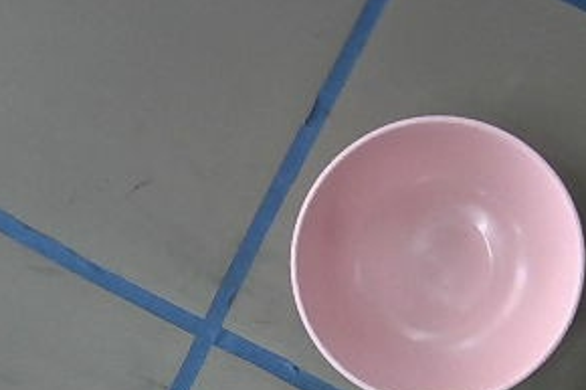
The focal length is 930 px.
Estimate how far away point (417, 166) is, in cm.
45.8
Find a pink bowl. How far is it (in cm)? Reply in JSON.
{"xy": [439, 245], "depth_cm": 47.7}
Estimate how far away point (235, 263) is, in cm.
49.8
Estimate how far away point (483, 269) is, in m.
0.47
